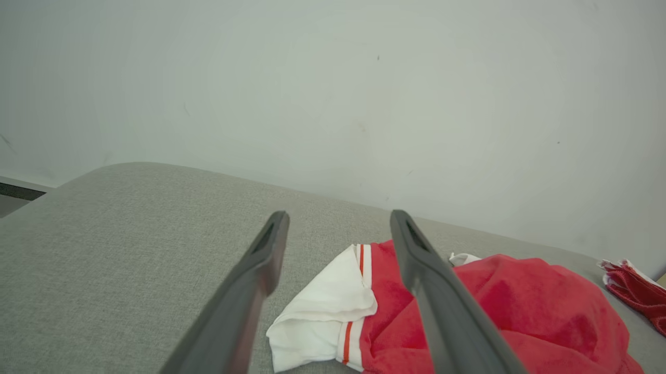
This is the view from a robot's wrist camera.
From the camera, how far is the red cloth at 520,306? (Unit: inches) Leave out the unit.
7.1
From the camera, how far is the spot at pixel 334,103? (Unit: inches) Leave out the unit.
23.9
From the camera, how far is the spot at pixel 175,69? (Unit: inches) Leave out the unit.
21.9
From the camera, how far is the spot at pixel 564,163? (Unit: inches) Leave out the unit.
28.0
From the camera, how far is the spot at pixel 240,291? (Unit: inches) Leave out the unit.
2.7
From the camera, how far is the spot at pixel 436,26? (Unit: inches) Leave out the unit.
21.7
